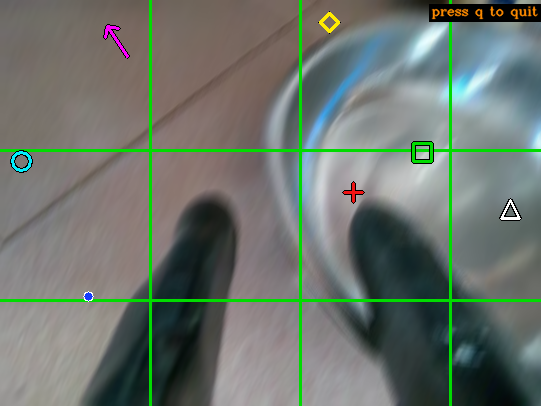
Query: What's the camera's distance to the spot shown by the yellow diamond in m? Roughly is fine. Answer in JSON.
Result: {"answer_m": 0.23}
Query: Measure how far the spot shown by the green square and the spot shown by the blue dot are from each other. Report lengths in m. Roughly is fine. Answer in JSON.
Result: {"answer_m": 0.16}
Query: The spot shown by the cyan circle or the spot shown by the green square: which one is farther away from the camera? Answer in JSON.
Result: {"answer": "spot shown by the green square"}
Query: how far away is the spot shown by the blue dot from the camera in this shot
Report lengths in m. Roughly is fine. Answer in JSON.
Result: {"answer_m": 0.11}
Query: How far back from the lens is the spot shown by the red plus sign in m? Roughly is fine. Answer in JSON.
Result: {"answer_m": 0.15}
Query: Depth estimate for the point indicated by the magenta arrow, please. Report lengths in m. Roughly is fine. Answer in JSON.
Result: {"answer_m": 0.19}
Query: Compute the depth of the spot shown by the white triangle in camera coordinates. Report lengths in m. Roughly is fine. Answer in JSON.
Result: {"answer_m": 0.16}
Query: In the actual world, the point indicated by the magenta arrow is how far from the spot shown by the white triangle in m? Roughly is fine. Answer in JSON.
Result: {"answer_m": 0.23}
